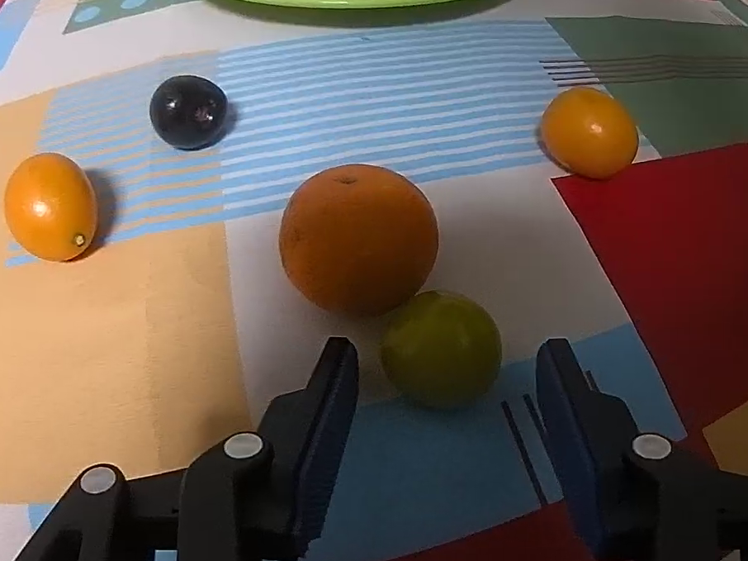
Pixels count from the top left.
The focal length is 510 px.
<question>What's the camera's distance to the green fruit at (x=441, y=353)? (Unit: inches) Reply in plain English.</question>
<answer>In camera coordinates, the green fruit at (x=441, y=353) has a depth of 4.3 in.</answer>
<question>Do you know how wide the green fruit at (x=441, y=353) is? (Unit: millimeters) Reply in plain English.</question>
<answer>The breadth of the green fruit at (x=441, y=353) is about 28 mm.</answer>
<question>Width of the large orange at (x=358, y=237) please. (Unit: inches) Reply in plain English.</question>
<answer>The span of the large orange at (x=358, y=237) from edge to edge is 1.5 in.</answer>
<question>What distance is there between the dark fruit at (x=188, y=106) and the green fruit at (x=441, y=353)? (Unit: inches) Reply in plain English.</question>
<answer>Measured point to point, the dark fruit at (x=188, y=106) and the green fruit at (x=441, y=353) are 4.6 in apart.</answer>
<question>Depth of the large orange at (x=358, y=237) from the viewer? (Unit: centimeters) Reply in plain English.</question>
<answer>From the viewpoint of this photo, the large orange at (x=358, y=237) is 11.5 cm away.</answer>
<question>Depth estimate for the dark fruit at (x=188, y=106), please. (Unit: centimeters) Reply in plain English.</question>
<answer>The depth of the dark fruit at (x=188, y=106) is 15.2 cm.</answer>
